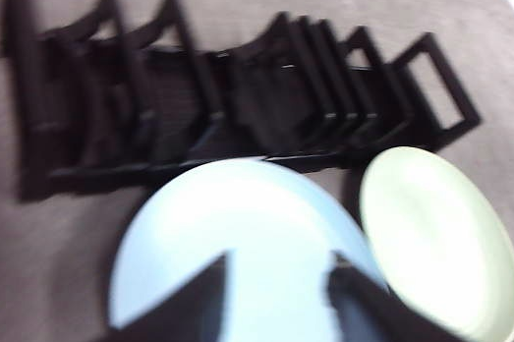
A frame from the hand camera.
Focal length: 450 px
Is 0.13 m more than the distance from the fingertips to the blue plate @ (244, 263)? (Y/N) N
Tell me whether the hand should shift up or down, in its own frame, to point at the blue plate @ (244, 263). down
